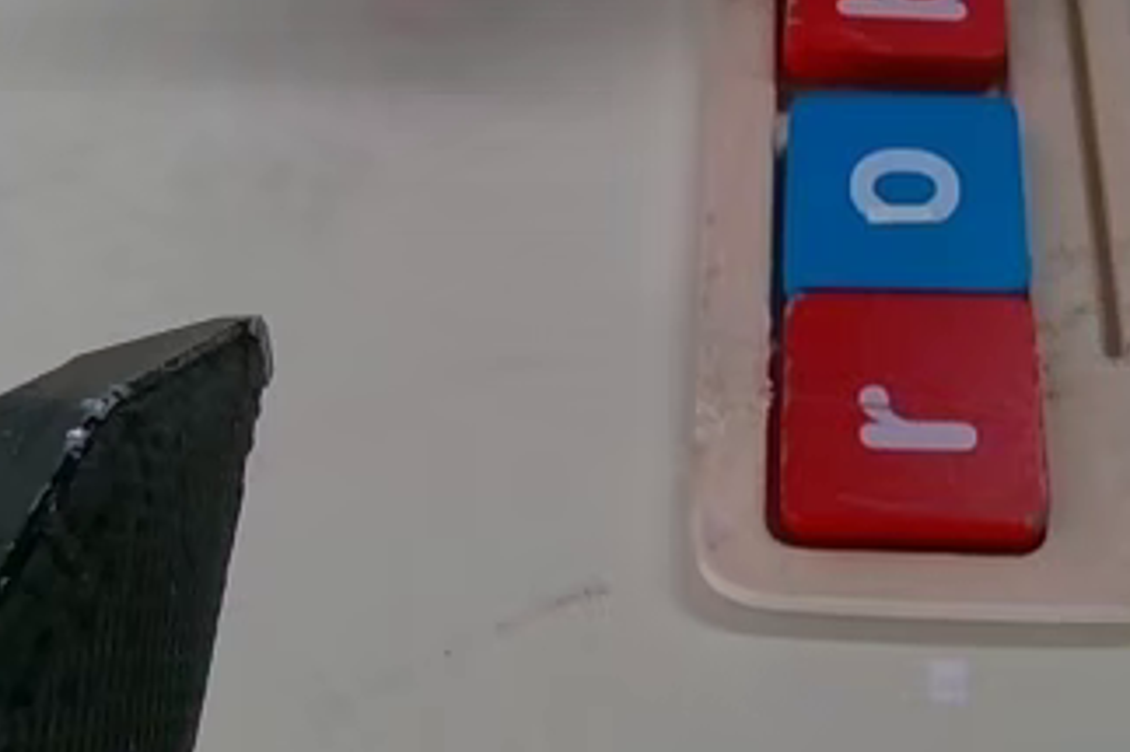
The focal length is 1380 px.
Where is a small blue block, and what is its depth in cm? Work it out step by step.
Location: (904, 187)
Edge pixels: (785, 195), (1023, 195)
Size in the image = 1023 - 785 = 238 px
Real size ≈ 3.0 cm
Distance = focal length × real size / size in the image = 1380 × 3.0 / 238 = 17.4 cm
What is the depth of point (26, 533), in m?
0.067
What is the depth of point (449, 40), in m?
0.212
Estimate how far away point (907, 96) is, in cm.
18.3
